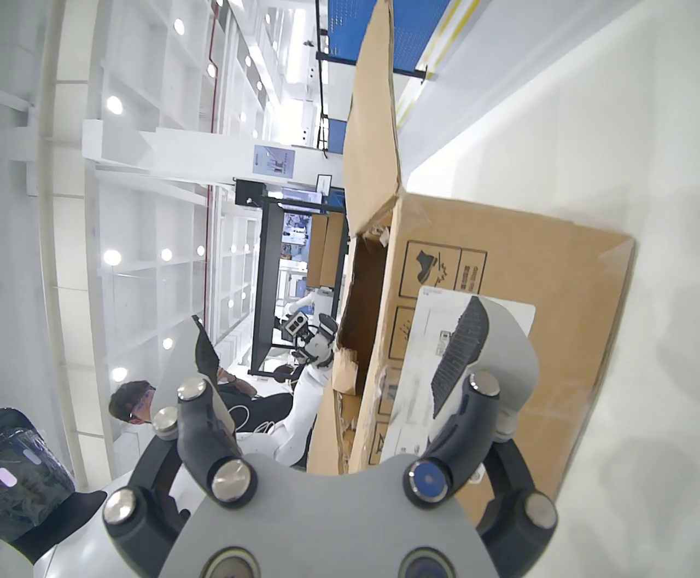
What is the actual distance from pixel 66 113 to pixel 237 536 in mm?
4591

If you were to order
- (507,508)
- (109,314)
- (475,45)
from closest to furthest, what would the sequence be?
(507,508) → (475,45) → (109,314)

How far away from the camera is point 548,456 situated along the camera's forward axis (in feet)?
0.617

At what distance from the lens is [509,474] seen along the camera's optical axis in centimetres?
7.2

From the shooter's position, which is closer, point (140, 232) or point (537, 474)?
point (537, 474)

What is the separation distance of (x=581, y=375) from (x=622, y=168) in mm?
146

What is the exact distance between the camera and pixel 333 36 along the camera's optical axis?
2.233 m

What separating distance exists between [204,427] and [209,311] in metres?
5.999

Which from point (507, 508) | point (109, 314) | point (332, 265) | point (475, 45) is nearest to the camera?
point (507, 508)

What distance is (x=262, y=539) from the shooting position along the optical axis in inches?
2.02

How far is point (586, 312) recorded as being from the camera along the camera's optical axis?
16.8 cm

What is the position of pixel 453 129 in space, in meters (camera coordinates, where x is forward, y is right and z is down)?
(1.789, 0.771, -1.125)

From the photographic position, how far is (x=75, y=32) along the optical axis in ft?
8.152

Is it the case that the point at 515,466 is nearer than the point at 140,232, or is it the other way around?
the point at 515,466

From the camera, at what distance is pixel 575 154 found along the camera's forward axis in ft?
0.677

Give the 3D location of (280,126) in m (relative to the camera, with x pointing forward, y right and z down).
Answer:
(5.007, -1.220, -3.177)

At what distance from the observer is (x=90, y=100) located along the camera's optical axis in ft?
9.005

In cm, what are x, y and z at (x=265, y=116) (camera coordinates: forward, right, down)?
(526.3, -158.8, -355.9)

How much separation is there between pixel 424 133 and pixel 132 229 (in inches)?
166.97

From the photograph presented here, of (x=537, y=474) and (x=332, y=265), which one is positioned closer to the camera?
(x=537, y=474)

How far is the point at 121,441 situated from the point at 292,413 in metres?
4.860

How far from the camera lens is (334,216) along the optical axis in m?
1.068

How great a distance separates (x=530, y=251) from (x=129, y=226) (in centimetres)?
502.1
